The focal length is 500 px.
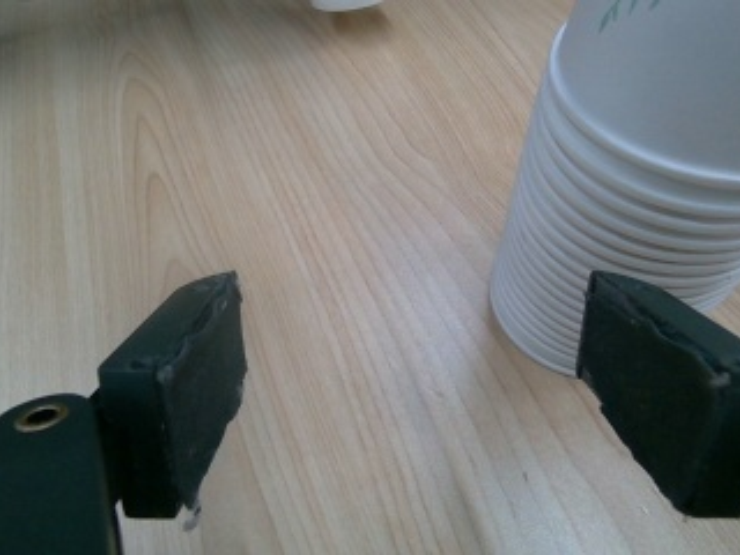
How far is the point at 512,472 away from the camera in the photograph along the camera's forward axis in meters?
0.17

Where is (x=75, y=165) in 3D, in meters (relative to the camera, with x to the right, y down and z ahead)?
(-0.155, -0.059, 0.263)

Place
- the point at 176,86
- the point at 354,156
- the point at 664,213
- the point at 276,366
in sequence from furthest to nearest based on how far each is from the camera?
the point at 176,86 → the point at 354,156 → the point at 276,366 → the point at 664,213

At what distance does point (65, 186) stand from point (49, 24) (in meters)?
0.16

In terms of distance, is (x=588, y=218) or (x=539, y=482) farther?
(x=539, y=482)

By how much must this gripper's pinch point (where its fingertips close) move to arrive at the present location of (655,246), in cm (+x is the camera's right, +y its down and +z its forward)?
(5.9, -1.4, 0.6)

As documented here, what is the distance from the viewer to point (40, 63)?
1.033ft

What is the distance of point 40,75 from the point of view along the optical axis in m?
0.31

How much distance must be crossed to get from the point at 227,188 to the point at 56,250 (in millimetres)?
83

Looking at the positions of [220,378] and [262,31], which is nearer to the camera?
[220,378]

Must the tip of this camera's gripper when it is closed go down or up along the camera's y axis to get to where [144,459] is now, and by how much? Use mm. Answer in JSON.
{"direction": "down", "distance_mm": 18}

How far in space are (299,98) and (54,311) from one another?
6.42 inches

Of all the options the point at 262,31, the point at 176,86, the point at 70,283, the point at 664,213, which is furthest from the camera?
the point at 262,31

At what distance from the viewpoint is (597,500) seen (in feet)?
0.53

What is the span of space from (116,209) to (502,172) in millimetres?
188

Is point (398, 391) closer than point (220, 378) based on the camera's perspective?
No

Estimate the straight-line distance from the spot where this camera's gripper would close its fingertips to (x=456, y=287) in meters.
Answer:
0.10

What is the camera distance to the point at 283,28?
1.044 ft

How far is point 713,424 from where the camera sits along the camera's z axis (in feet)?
0.22

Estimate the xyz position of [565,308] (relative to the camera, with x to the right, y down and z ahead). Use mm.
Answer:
(60, 10, 154)

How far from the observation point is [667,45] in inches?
3.47

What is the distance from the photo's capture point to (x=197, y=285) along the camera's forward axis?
9.4cm

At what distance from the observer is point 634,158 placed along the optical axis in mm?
103

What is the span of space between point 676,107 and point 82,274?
0.23 meters

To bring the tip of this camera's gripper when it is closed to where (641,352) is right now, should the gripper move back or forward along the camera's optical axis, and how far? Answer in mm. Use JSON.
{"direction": "back", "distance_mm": 32}

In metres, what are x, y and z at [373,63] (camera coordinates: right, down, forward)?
(0.002, -0.125, 0.293)

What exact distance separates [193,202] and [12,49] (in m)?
0.20
